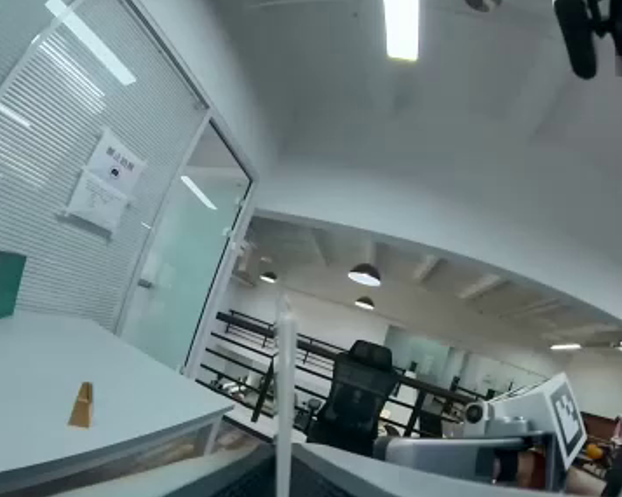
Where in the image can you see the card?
(281,433)

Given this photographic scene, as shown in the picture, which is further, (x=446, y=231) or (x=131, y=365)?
(x=446, y=231)

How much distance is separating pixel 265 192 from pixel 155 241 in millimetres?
1383

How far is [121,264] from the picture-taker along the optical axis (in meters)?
1.385

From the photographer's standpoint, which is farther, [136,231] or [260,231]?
[260,231]

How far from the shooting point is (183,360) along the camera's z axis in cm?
225.1

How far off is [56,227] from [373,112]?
10.272 feet

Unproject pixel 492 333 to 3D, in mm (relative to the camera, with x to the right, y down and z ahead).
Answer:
(3942, 1629, 4916)

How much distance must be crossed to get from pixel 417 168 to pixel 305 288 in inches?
132.44

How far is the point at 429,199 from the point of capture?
256.7cm

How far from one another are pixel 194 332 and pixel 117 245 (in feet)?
4.337

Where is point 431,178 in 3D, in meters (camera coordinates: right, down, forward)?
(1.213, -0.739, 2.649)

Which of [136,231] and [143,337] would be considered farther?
[143,337]

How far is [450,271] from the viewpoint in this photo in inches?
213.15

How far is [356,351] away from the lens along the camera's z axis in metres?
2.019

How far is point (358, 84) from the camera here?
272.7 centimetres

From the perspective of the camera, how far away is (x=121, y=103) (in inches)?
47.70

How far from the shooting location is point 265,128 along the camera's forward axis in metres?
2.681
